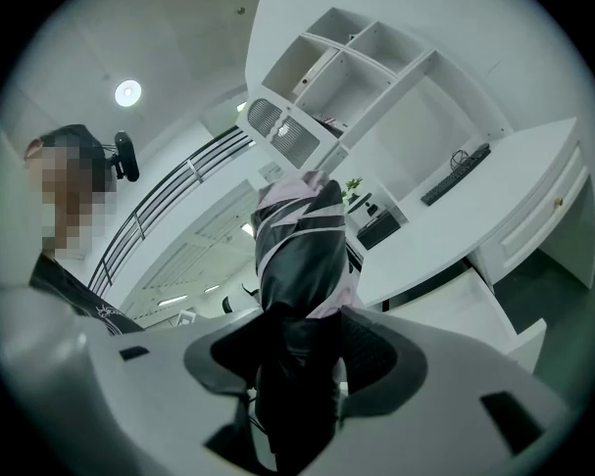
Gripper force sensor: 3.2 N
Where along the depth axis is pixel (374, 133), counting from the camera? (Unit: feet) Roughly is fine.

2ft

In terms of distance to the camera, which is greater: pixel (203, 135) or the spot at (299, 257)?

pixel (203, 135)

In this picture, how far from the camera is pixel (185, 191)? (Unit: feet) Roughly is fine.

7ft

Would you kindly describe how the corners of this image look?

Dark, with rounded fisheye vignetting.

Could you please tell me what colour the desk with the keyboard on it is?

The desk is white.

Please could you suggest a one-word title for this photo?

Workspace

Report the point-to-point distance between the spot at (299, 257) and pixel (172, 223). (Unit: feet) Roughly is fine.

9ft

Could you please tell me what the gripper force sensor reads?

3.2 N

